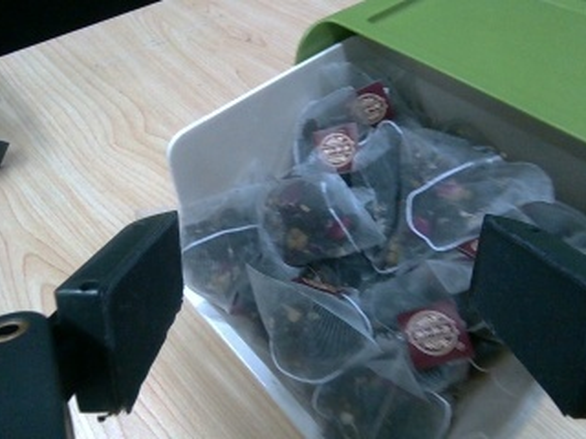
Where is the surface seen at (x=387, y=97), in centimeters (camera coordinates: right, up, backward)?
(4.2, 5.5, -17.9)

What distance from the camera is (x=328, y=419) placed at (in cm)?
13.1

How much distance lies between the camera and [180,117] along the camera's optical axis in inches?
13.02

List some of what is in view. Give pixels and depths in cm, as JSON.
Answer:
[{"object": "half-slid green lid", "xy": [522, 55], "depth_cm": 16.2}]

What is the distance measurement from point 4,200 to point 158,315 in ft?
0.847

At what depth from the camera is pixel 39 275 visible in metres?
0.236

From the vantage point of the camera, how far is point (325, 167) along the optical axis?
172 millimetres

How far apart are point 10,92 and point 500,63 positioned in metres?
0.391

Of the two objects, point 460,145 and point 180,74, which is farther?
point 180,74

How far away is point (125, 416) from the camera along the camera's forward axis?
0.622 feet

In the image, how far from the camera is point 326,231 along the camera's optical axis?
0.514 ft

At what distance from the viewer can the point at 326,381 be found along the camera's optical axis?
0.136 meters

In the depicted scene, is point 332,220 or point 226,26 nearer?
point 332,220

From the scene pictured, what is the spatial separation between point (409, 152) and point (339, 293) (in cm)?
6.3

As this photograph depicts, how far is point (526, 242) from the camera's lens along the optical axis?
0.081 metres

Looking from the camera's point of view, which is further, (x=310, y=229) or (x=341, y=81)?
(x=341, y=81)

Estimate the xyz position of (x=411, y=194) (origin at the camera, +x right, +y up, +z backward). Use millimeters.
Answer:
(43, 9, -146)
